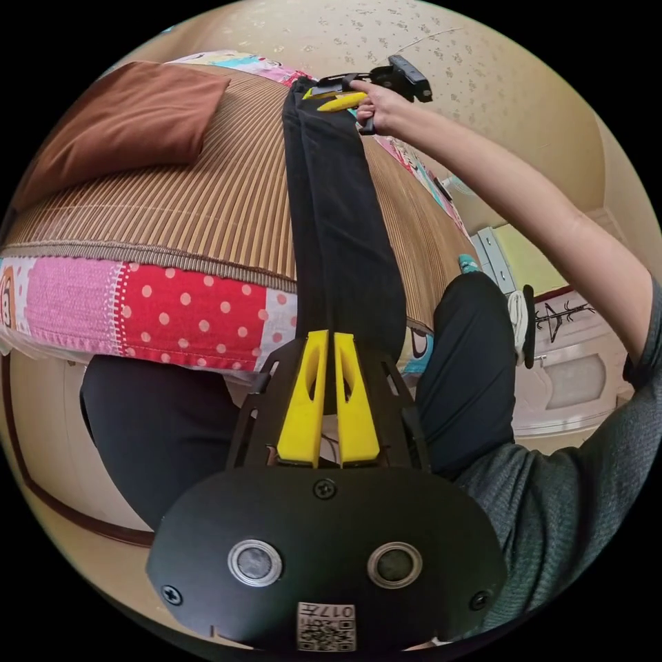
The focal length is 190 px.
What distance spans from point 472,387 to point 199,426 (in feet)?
1.26

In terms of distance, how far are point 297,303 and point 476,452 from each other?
1.304ft

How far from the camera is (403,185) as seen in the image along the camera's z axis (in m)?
0.52

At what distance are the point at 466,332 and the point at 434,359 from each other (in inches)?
3.23

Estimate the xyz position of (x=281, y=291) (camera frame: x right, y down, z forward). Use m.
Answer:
(-0.047, -0.041, 0.168)

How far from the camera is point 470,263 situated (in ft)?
2.12

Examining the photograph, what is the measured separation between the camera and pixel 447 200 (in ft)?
3.60

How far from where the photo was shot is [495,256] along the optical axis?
5.028ft

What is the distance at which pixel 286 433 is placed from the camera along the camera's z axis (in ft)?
0.22

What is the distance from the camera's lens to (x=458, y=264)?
63.9 centimetres

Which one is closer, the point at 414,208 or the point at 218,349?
the point at 218,349

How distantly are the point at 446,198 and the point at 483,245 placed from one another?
3.075 ft

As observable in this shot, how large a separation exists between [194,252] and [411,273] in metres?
0.35

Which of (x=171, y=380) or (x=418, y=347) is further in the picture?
(x=418, y=347)

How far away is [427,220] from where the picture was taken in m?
0.55

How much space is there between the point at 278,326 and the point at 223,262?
0.235 feet

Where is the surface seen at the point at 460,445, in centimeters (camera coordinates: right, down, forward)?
(24.0, 20.2, 28.5)

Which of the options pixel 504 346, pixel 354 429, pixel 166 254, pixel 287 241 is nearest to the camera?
pixel 354 429

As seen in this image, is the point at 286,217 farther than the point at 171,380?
Yes

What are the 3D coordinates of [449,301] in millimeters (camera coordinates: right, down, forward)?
(240, -74, 357)

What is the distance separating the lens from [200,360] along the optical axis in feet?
0.46

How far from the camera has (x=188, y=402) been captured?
5.06 inches

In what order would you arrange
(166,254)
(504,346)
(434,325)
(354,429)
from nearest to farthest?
(354,429), (166,254), (504,346), (434,325)
